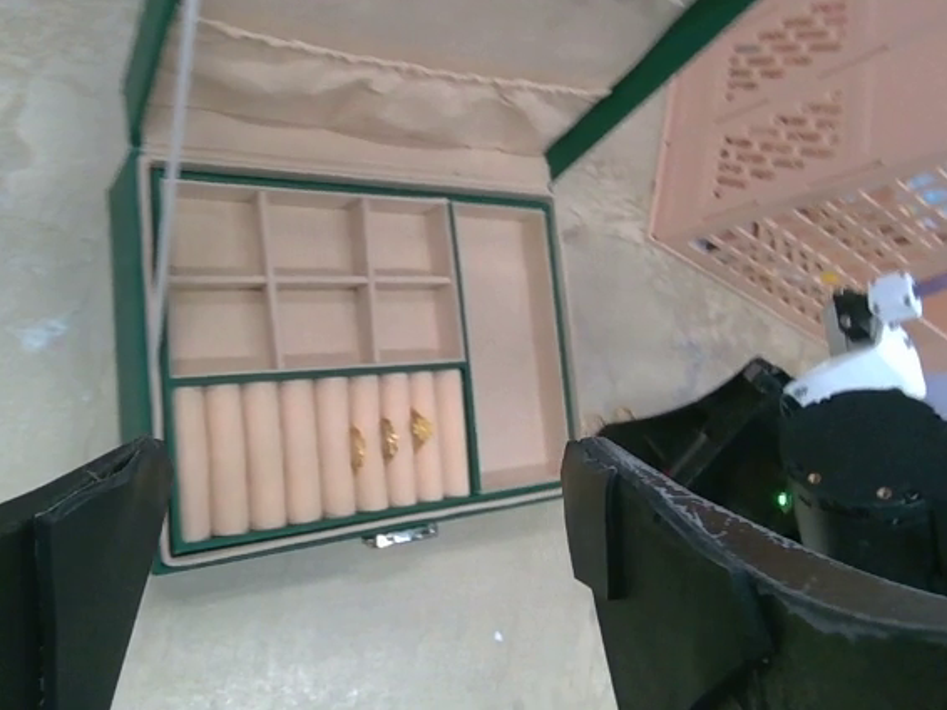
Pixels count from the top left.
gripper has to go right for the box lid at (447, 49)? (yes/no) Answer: Yes.
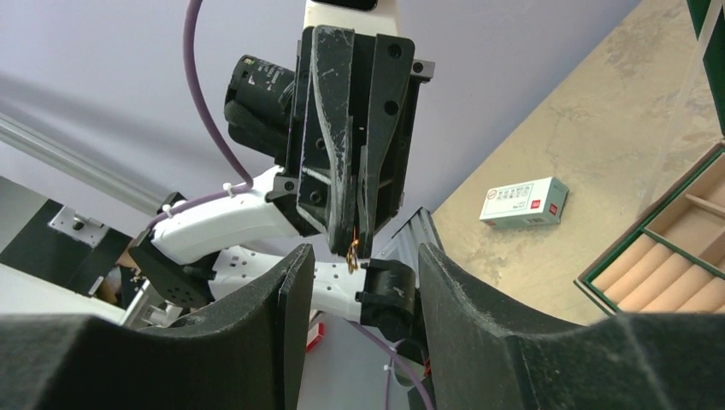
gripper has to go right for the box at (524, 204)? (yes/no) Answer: Yes.
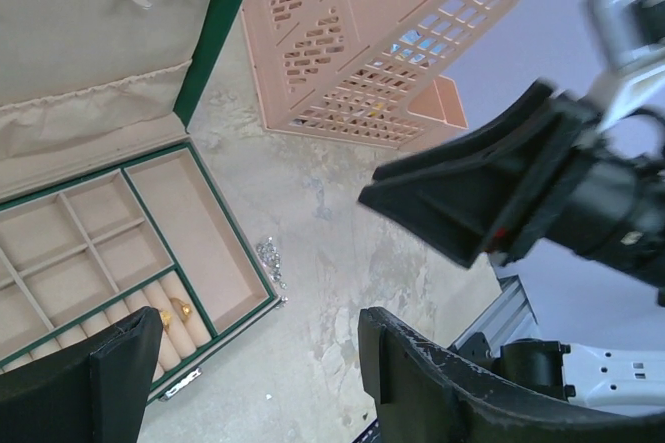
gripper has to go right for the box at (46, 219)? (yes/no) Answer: No.
